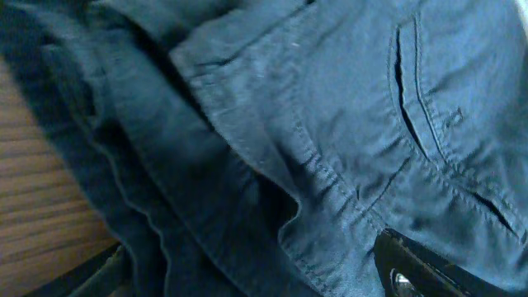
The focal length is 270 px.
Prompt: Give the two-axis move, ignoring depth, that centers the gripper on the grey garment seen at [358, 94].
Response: 5.3 cm to the right / 3.3 cm up

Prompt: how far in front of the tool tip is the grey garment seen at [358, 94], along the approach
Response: about 8.0 cm

